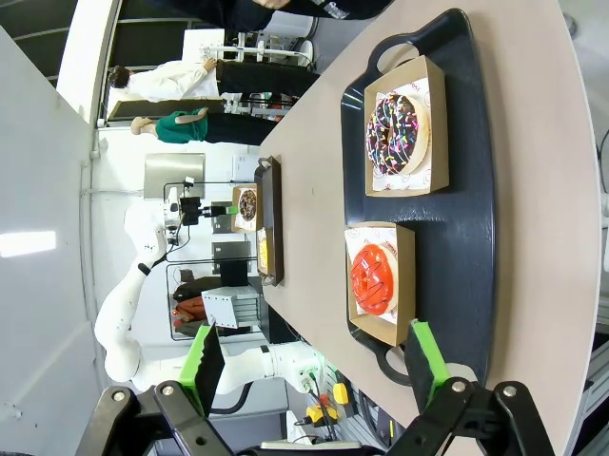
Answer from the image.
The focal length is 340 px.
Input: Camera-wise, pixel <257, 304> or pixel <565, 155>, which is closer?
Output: pixel <565, 155>
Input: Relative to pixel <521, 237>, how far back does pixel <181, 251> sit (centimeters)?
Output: 399.8cm
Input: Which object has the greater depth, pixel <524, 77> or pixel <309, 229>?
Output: pixel <309, 229>
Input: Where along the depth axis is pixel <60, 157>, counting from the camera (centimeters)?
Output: 285.6cm
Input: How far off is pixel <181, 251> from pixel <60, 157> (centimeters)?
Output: 195.1cm
